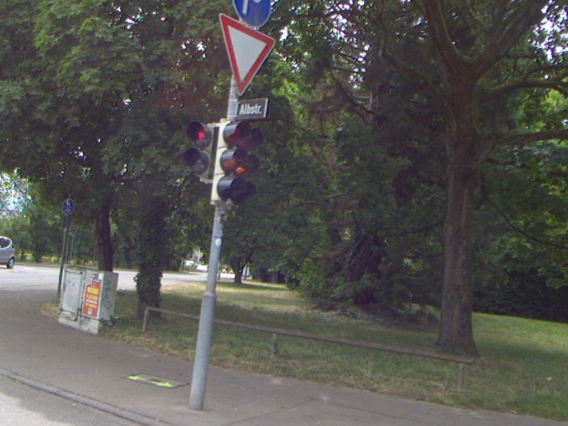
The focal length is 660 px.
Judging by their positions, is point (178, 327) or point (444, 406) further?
point (178, 327)

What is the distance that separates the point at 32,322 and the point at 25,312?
5.84 ft

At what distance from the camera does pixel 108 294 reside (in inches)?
459

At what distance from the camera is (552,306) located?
39035 mm

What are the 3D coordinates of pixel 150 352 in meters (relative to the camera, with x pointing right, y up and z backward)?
(-2.16, -2.17, -10.31)

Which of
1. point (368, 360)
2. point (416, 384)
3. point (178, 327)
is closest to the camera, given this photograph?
point (416, 384)

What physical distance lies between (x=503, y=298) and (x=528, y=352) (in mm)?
24056

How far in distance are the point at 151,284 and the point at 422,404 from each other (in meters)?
6.48

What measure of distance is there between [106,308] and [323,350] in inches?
159

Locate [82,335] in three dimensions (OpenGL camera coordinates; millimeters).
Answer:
(-3552, -2070, -11163)

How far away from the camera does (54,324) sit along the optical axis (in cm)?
1199

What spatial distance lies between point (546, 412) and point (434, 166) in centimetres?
1270

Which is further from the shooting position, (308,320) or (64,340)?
(308,320)

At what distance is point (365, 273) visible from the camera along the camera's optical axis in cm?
2380

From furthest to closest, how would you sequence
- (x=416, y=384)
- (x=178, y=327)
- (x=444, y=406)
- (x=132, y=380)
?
(x=178, y=327)
(x=416, y=384)
(x=444, y=406)
(x=132, y=380)

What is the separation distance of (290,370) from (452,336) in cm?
467

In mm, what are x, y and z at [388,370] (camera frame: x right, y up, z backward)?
(1627, -2390, -10364)

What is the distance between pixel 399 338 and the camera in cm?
1704

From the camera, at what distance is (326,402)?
27.4ft

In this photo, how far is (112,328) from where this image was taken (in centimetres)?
1157

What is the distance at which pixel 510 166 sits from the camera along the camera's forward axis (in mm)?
13752

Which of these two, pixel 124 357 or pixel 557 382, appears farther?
pixel 557 382

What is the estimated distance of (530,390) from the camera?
34.6 ft
